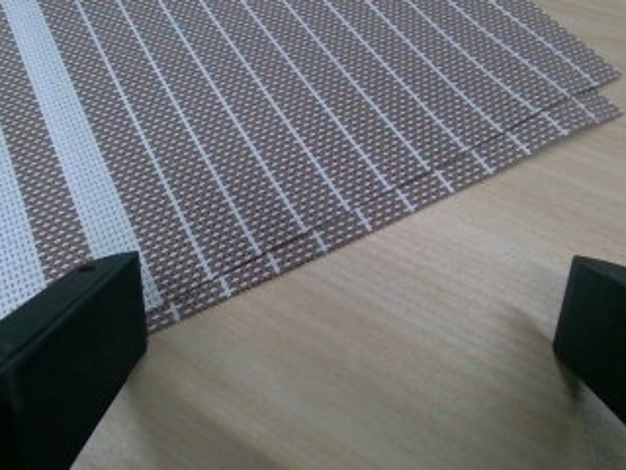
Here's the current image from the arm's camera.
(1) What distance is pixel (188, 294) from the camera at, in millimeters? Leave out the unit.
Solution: 101
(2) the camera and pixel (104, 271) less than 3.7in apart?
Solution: yes
